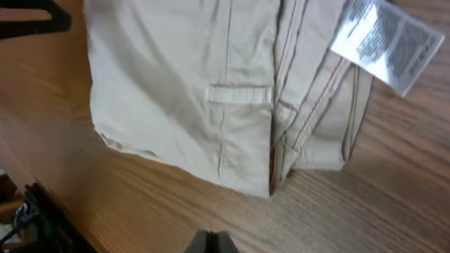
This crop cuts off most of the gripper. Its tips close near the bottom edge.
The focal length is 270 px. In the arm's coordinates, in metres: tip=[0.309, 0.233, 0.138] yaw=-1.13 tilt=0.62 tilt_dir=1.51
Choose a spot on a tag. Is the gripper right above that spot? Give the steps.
Tag: at (386, 41)
Going straight down, the gripper lands at: (308, 168)
Error right in the image ~ 0.047 m
Error up in the image ~ 0.094 m
Image right, in the arm's axes = (cos(yaw), sin(yaw)) = (cos(-1.13), sin(-1.13)) = (0.427, -0.904)
Image up, in the arm's axes = (-sin(yaw), cos(yaw)) = (0.904, 0.427)
Move = error right * image right + error up * image up = 0.047 * (0.427, -0.904) + 0.094 * (0.904, 0.427) = (0.105, -0.002) m
New position = tip + move = (0.309, 0.233) + (0.105, -0.002) = (0.414, 0.231) m
Distance to move = sqrt(0.105**2 + (-0.002)**2) = 0.105 m
Lined up (within 0.02 m)? 0.105 >= 0.02, so no
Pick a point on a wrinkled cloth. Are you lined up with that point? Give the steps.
Wrinkled cloth: at (217, 72)
Going straight down, the gripper lands at: (308, 168)
Error right in the image ~ -0.078 m
Error up in the image ~ 0.079 m
Image right, in the arm's axes = (cos(yaw), sin(yaw)) = (cos(-1.13), sin(-1.13)) = (0.427, -0.904)
Image up, in the arm's axes = (-sin(yaw), cos(yaw)) = (0.904, 0.427)
Move = error right * image right + error up * image up = -0.078 * (0.427, -0.904) + 0.079 * (0.904, 0.427) = (0.038, 0.104) m
New position = tip + move = (0.309, 0.233) + (0.038, 0.104) = (0.347, 0.337) m
Distance to move = sqrt(0.038**2 + 0.104**2) = 0.111 m
Lined up (within 0.02 m)? 0.111 >= 0.02, so no
